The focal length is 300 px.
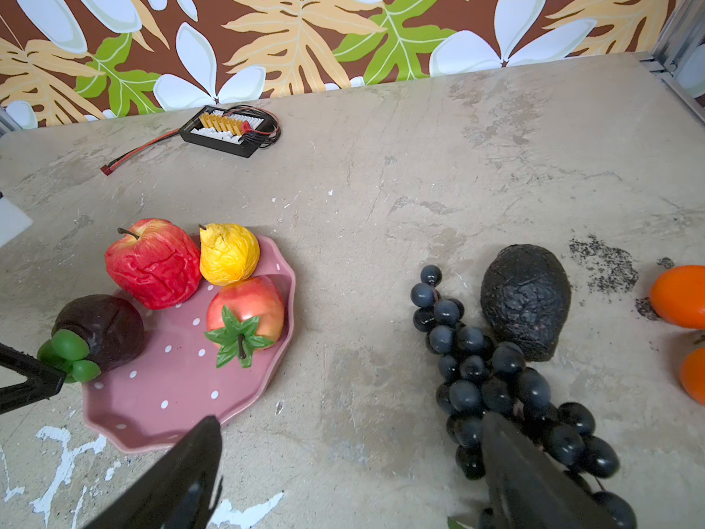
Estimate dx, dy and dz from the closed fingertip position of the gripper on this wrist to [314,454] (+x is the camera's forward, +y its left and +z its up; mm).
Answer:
(121, 26, -79)

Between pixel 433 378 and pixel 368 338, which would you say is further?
pixel 368 338

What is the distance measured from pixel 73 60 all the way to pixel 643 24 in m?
0.91

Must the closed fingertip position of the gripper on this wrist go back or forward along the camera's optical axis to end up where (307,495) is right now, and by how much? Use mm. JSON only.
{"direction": "forward", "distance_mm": 108}

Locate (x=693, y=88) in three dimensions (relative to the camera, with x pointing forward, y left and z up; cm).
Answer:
(42.8, -48.4, 23.2)

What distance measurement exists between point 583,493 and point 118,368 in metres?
0.33

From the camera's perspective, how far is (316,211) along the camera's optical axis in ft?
1.13

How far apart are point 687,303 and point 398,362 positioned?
0.20 meters

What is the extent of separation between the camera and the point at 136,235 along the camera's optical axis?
25.6 cm

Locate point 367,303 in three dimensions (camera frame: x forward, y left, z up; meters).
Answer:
(0.273, -0.013, -0.033)

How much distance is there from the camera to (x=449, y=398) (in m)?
0.19

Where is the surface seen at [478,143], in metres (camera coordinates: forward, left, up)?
(0.368, -0.155, 0.139)

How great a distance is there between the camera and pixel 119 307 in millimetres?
241

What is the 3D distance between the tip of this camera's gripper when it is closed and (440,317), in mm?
143

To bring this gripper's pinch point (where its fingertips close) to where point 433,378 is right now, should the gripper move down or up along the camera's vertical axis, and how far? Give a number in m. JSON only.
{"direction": "down", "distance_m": 0.032}

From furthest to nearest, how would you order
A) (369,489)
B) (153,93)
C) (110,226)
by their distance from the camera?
(153,93) → (110,226) → (369,489)

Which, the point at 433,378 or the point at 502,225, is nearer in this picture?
the point at 433,378

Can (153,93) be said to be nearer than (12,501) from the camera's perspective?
No

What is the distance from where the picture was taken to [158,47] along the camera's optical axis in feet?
1.60

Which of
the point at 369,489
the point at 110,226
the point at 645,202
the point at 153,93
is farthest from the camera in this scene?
the point at 153,93

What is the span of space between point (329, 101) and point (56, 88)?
542 mm

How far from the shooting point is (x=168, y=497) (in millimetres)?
68

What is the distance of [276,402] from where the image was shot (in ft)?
0.78

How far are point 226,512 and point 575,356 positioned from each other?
27.4cm

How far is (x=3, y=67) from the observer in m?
0.53

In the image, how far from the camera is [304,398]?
23.7 cm

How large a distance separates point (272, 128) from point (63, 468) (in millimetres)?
416
